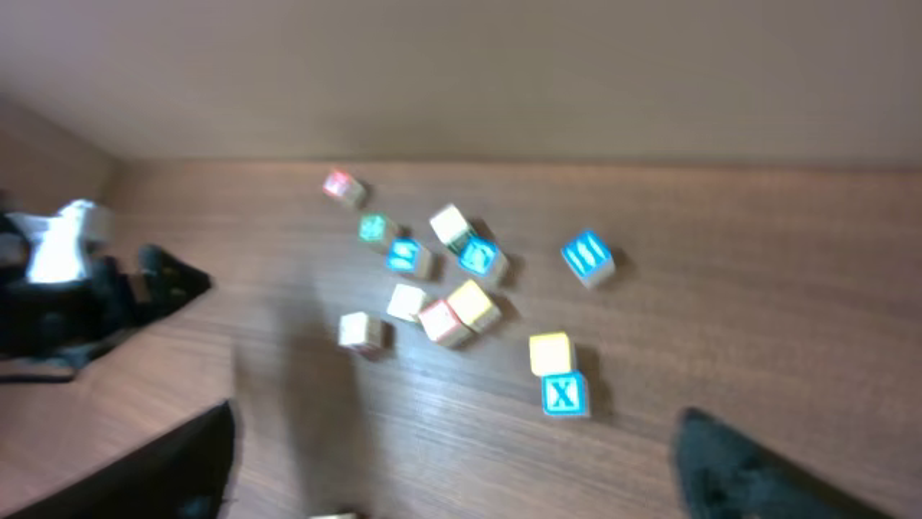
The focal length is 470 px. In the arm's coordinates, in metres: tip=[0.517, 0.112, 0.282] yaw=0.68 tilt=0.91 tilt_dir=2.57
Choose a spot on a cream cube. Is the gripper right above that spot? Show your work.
Cream cube: pixel (552, 351)
Going straight down, the gripper lands at: (607, 457)
Error right in the picture ~ -0.030 m
Error up in the picture ~ 0.077 m
Picture right, in the arm's axes = (cos(yaw), sin(yaw)) = (cos(0.68), sin(0.68)) = (0.778, 0.629)
Picture up, in the arm's axes = (-sin(yaw), cos(yaw)) = (-0.629, 0.778)
Move = error right * picture right + error up * picture up = -0.030 * (0.778, 0.629) + 0.077 * (-0.629, 0.778) = (-0.072, 0.041) m
Goal = tip + move = (0.517, 0.112) + (-0.072, 0.041) = (0.445, 0.153) m
Distance to move = sqrt((-0.072)**2 + 0.041**2) = 0.083 m
Lined up (within 0.02 m)? 0.083 >= 0.02, so no
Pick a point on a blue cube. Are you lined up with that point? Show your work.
Blue cube: pixel (565, 388)
Going straight down, the gripper lands at: (607, 457)
Error right in the picture ~ -0.023 m
Error up in the picture ~ 0.048 m
Picture right, in the arm's axes = (cos(yaw), sin(yaw)) = (cos(0.68), sin(0.68)) = (0.778, 0.629)
Picture up, in the arm's axes = (-sin(yaw), cos(yaw)) = (-0.629, 0.778)
Move = error right * picture right + error up * picture up = -0.023 * (0.778, 0.629) + 0.048 * (-0.629, 0.778) = (-0.048, 0.023) m
Goal = tip + move = (0.517, 0.112) + (-0.048, 0.023) = (0.469, 0.135) m
Distance to move = sqrt((-0.048)**2 + 0.023**2) = 0.053 m
Lined up (within 0.02 m)? 0.053 >= 0.02, so no
